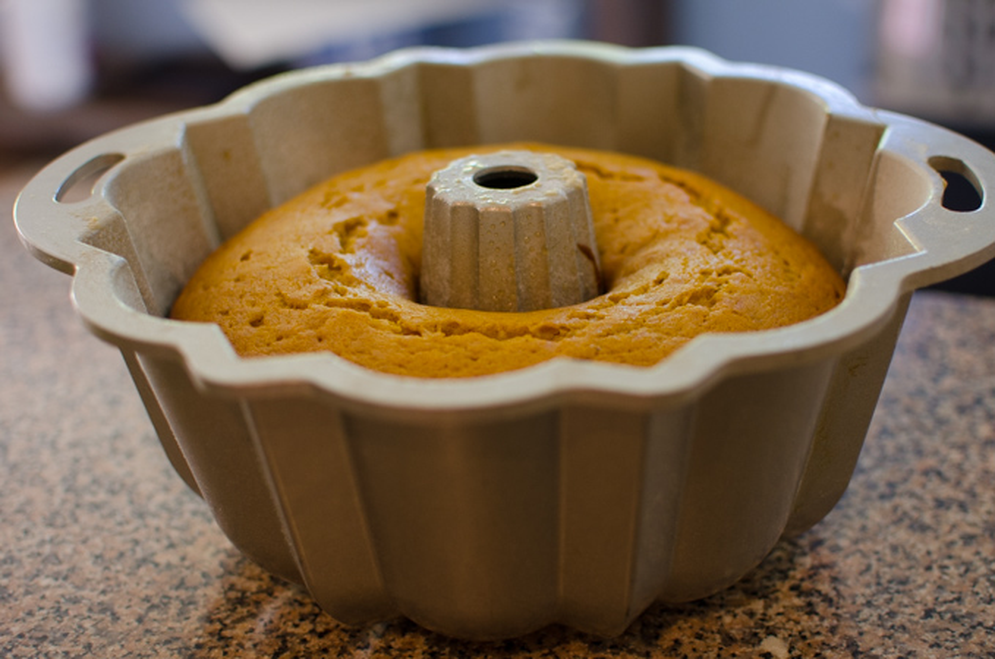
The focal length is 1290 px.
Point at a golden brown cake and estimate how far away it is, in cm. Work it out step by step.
Pixel: (377, 268)
Edges: (183, 292), (828, 268)
Size in the image = sqrt((828 - 183)**2 + (292 - 268)**2) = 645 px
True size ~ 21.0 cm
Depth = focal length * true size / size in the image = 1290 * 21.0 / 645 = 42.0 cm
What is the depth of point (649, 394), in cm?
30.6
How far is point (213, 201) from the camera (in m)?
0.48
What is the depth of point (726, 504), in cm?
35.8
